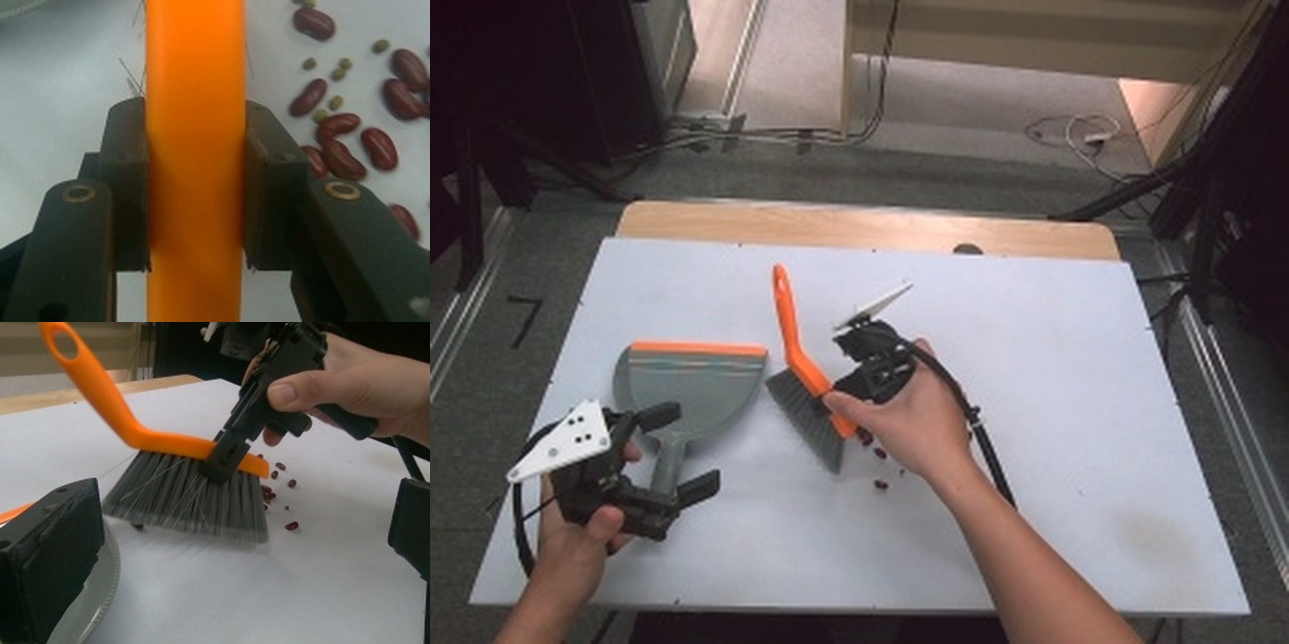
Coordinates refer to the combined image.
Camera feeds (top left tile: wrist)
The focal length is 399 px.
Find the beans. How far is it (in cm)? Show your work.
Pixel: (401, 99)
Edges: (384, 82), (415, 117)
Apparent span = sqrt((415 - 384)**2 + (117 - 82)**2) = 47 px
Physical span ~ 1.6 cm
Distance from the camera = focal length * physical span / apparent span = 399 * 1.6 / 47 = 13.6 cm
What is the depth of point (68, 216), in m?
0.06
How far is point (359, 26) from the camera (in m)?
0.14
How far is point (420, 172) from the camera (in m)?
0.13
